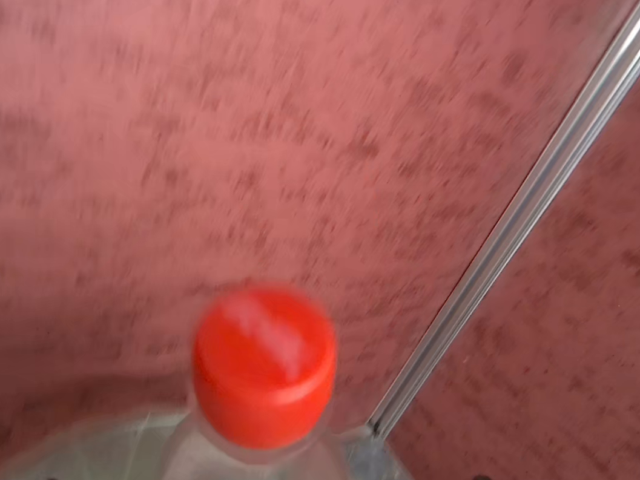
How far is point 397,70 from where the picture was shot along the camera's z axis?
345 millimetres

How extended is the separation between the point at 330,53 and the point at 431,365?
57.3cm

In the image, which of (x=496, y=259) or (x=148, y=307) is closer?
(x=148, y=307)

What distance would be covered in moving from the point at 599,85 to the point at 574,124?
0.151ft

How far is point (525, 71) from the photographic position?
46.2 cm

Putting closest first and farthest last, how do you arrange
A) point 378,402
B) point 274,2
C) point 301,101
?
point 274,2 → point 301,101 → point 378,402

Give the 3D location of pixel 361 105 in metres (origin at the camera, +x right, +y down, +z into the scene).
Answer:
(0.029, -0.099, 0.341)

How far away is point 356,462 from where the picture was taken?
0.67m

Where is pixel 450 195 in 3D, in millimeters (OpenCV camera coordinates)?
(147, -46, 509)

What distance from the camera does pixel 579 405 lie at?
1.932ft

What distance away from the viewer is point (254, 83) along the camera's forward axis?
0.886 feet

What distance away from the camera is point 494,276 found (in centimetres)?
66.6

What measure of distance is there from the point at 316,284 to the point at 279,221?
108 millimetres

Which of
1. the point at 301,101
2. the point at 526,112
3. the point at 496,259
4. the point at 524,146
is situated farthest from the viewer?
the point at 496,259

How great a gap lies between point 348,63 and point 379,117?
0.06 meters

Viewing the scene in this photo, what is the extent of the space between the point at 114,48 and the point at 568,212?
0.59 m

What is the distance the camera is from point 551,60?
48.3 cm

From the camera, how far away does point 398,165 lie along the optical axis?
0.41 metres

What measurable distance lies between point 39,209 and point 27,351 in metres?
0.11

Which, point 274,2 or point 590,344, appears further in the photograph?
point 590,344

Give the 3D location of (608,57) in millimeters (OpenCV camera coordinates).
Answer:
(336, -200, 556)

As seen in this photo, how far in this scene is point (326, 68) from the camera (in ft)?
0.98

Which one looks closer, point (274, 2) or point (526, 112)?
point (274, 2)
